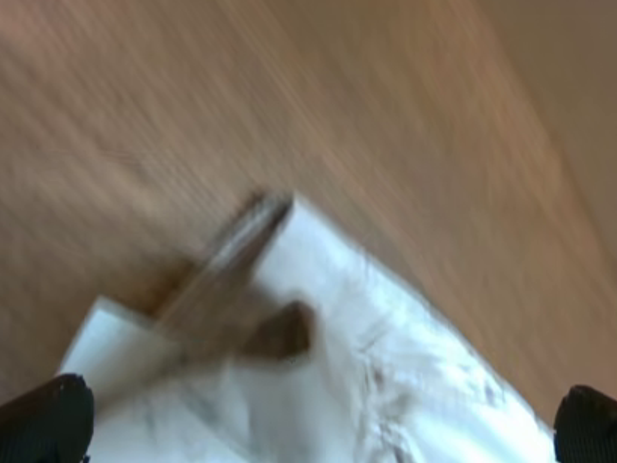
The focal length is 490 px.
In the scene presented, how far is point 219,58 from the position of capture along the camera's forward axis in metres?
0.23

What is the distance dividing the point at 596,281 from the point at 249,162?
0.960ft

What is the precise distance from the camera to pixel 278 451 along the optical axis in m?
0.23

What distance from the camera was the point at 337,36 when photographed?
0.27 meters

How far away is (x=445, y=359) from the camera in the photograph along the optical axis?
291 millimetres

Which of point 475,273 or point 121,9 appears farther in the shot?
point 475,273

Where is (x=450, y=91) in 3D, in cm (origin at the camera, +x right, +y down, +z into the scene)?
(9.1, -8.9, 30.8)

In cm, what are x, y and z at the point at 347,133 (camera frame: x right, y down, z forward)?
(2.2, -5.4, 26.8)

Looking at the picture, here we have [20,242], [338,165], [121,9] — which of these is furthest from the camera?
[338,165]

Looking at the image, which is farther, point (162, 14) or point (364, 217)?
point (364, 217)

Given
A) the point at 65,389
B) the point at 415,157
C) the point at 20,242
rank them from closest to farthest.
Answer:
1. the point at 65,389
2. the point at 20,242
3. the point at 415,157

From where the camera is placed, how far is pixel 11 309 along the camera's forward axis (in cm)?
18.8

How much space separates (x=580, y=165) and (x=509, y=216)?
7.5cm

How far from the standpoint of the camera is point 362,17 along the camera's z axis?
0.28m

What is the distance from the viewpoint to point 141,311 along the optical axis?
210mm

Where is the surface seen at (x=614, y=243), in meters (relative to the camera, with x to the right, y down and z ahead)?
(0.237, 0.009, 0.368)

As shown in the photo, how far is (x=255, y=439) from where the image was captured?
230mm

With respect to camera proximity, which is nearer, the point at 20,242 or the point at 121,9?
the point at 20,242

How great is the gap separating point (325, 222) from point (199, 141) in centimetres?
7.5

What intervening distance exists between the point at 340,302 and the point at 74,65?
0.539 ft

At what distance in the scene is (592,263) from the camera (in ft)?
1.21

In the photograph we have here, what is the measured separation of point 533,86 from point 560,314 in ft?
0.54

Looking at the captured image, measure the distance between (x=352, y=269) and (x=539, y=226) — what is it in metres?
0.16
